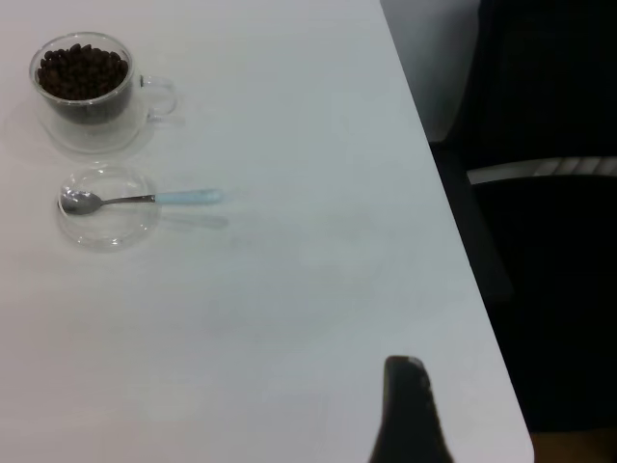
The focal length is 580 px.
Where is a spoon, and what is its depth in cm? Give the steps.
Position in the image: (78, 203)
Edges: (60, 201), (218, 202)
Apparent size = √((218 - 60)² + (202 - 201)²) = 158 px
Physical size ≈ 13.8 cm
Depth = focal length × physical size / apparent size = 580 × 13.8 / 158 = 50.7 cm
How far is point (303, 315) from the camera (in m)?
0.498
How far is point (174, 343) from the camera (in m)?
0.474
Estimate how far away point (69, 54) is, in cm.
51.7
